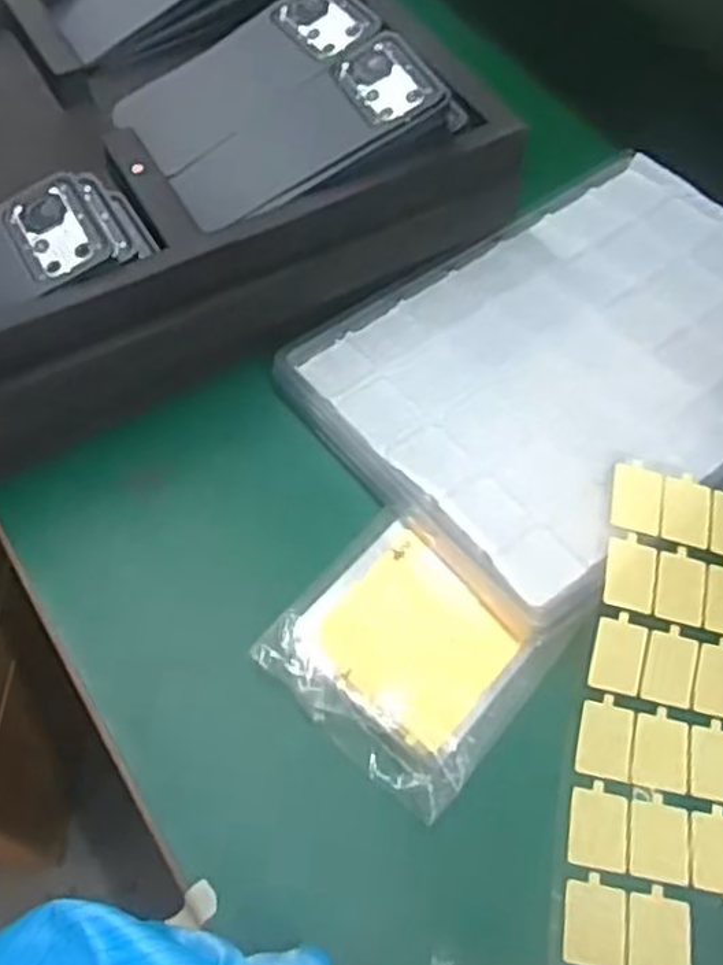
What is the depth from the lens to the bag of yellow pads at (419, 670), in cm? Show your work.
Edges: (589, 598), (416, 814)
Real size across the line of sight ≈ 14.3 cm
Size in the image = √((589 - 416)² + (814 - 598)²) = 277 px
Focal length ≈ 880 px
Distance = focal length · real size / size in the image = 880 · 14.3 / 277 = 45.4 cm
